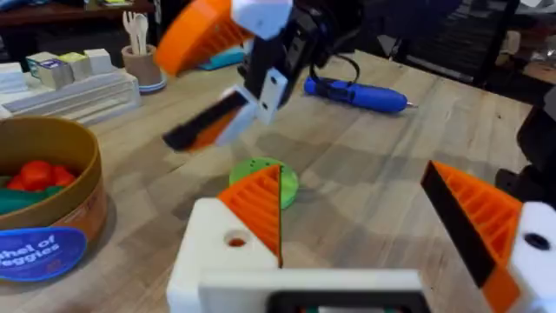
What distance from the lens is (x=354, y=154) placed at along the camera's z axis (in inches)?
20.00

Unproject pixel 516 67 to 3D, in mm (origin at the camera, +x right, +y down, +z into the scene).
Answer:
(1079, -413, 1416)

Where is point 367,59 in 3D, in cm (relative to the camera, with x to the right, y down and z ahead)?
(26.0, -28.2, 89.1)

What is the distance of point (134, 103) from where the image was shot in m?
0.524

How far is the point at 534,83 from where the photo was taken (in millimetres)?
1368

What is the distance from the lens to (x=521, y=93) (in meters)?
1.385

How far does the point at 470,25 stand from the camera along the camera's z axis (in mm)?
1441

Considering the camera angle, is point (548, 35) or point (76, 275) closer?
point (76, 275)

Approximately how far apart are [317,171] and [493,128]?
438 mm

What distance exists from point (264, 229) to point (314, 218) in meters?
0.279

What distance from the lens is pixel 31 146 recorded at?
0.319m

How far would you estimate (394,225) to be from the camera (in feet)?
1.296

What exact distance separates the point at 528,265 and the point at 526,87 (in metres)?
1.687

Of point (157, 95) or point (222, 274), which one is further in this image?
point (157, 95)

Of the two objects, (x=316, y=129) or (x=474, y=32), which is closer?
(x=316, y=129)

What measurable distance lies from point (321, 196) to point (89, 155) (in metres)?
0.273

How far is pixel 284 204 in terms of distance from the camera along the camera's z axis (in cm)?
38.4

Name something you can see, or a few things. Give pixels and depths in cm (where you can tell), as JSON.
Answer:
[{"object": "ring", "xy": [289, 184]}, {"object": "black desk", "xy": [78, 10]}, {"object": "screwdriver", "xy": [356, 94], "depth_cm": 61.8}]
